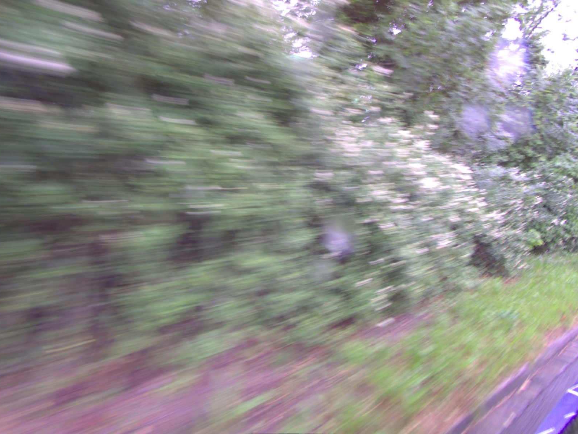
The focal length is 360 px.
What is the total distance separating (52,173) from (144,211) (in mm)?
618

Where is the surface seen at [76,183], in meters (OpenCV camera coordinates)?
(-1.40, -0.21, 2.38)

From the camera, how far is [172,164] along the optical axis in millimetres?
2303

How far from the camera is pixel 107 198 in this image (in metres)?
2.19

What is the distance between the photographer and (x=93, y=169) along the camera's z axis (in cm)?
230

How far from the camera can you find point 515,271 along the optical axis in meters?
6.84

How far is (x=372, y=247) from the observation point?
377 cm

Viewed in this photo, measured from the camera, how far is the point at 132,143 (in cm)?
212

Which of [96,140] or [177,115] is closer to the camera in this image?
[96,140]

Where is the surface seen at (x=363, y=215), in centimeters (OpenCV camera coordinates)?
(77, -2, 372)

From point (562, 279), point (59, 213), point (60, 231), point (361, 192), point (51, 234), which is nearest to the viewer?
point (59, 213)

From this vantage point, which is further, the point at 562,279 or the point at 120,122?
the point at 562,279

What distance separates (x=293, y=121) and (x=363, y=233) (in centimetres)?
130

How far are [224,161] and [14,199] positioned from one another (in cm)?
128

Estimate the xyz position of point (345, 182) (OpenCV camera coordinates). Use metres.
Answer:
(0.59, -0.35, 3.68)

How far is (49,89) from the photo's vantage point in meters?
1.97

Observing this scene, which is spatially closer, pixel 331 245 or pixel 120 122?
pixel 120 122

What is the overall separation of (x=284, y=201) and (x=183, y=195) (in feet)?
3.07

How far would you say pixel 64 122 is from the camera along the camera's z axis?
1866 millimetres

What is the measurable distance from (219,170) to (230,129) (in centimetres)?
31

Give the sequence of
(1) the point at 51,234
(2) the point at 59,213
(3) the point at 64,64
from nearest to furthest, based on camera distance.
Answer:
(3) the point at 64,64
(2) the point at 59,213
(1) the point at 51,234

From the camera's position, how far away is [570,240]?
33.9ft

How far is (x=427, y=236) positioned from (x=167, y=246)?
252 centimetres
